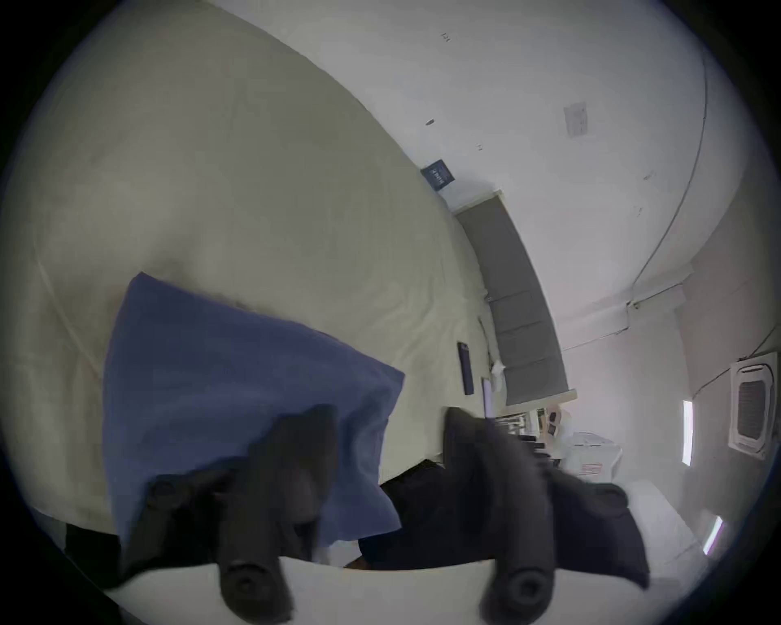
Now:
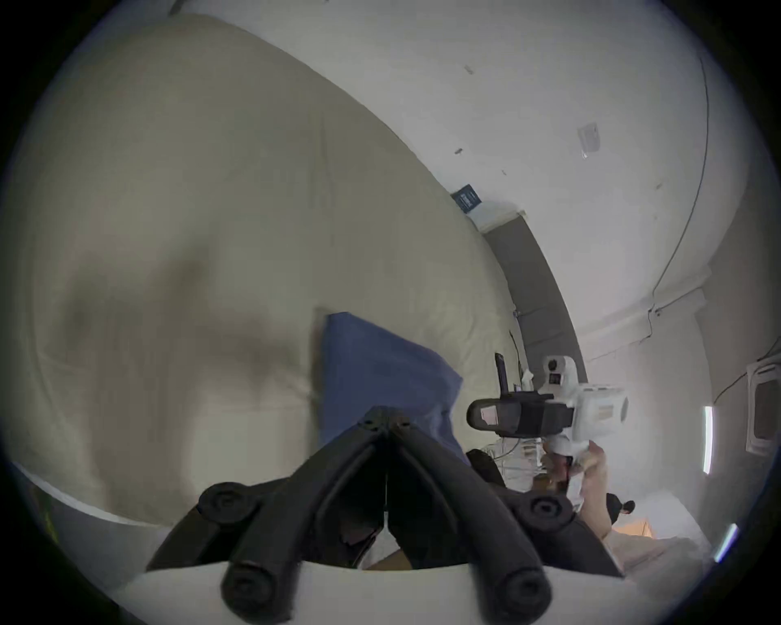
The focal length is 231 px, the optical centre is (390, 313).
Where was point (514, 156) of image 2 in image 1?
[492, 132]
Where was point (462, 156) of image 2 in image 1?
[433, 127]
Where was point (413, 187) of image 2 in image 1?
[363, 149]
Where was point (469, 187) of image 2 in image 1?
[441, 162]
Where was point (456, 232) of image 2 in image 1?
[417, 204]
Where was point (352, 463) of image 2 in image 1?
on the gripper
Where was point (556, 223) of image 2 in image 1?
[535, 207]
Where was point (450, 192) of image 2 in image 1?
[420, 167]
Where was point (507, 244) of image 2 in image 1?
[480, 225]
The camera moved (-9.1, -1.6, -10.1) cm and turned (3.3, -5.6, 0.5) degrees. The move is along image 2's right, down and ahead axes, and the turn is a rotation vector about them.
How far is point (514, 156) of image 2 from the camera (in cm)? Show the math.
Match in image 1: (492, 132)
Lens distortion: too large to triangulate
Depth by eye: about 95.9 cm
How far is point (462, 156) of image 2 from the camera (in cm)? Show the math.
Match in image 1: (433, 127)
Lens distortion: too large to triangulate
Depth by eye: about 98.9 cm
